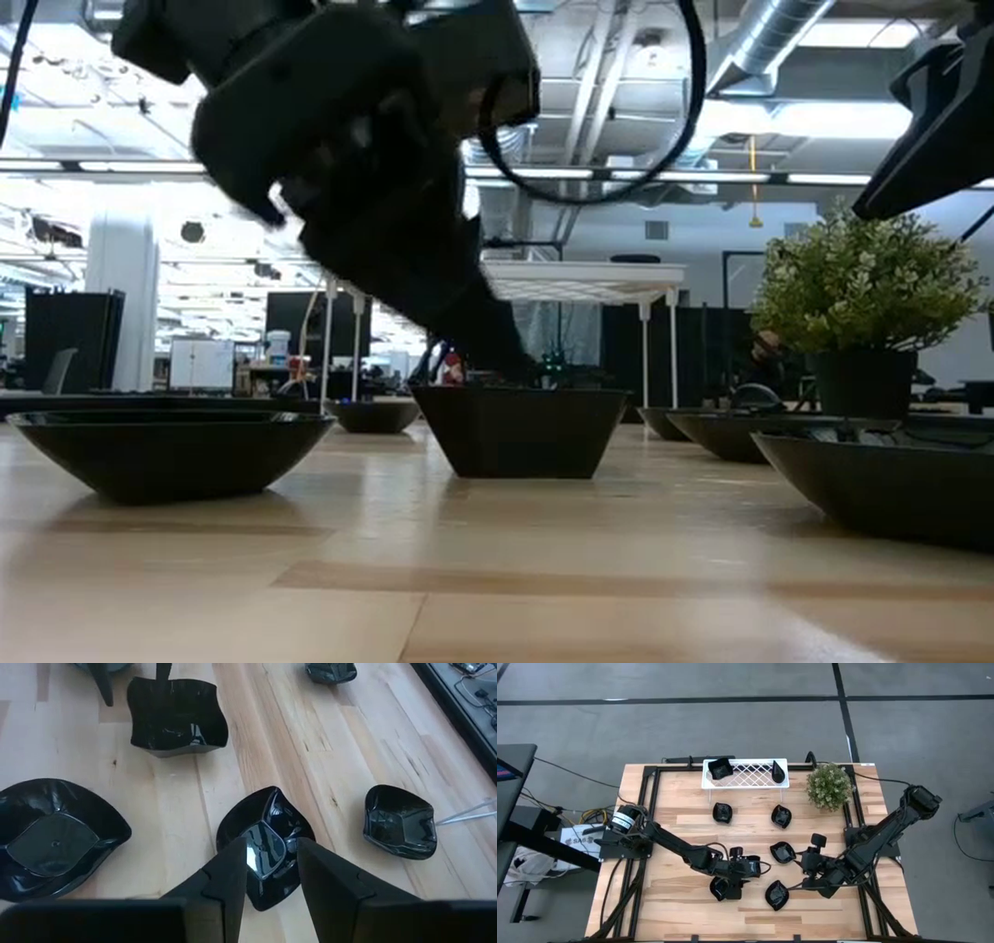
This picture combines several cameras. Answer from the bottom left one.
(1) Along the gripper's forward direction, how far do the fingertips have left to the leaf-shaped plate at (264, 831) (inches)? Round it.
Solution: 4
